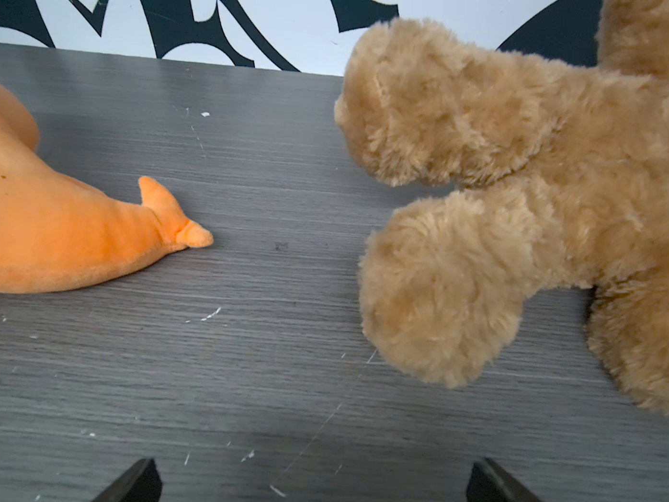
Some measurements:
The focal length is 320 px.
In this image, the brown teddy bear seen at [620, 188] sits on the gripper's right.
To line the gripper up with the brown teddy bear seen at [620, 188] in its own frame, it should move 134 millimeters to the right and 61 millimeters up.
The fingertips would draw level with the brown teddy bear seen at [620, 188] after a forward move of 87 millimeters.
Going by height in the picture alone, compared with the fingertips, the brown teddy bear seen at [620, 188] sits higher.
